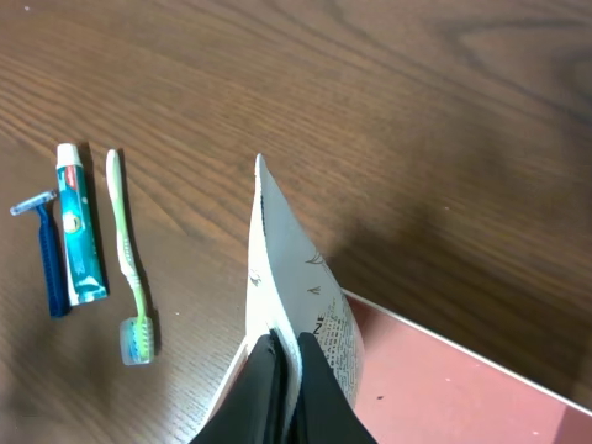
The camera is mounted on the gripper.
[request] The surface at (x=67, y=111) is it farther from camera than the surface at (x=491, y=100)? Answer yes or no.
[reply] yes
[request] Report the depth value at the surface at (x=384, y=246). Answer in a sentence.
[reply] It's about 30.4 centimeters away.
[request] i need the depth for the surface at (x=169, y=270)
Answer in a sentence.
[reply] It's about 33.1 centimeters away.
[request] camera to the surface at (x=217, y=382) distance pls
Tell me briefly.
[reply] Close to 30.4 centimeters.
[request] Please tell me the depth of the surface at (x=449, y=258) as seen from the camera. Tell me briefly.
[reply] About 29.3 centimeters.
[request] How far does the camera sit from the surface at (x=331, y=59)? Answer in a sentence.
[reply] I'd estimate 34.6 centimeters.
